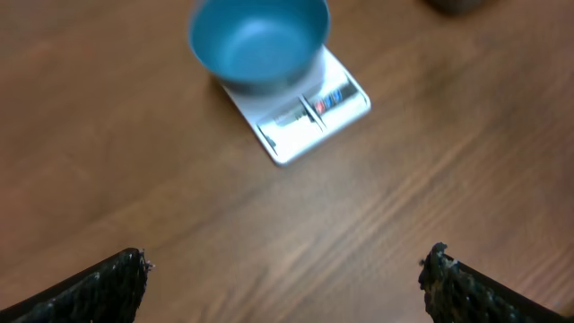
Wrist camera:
fingertips—the white scale at pixel <296, 117> distance in centimeters? Round it.
Answer: 30 centimeters
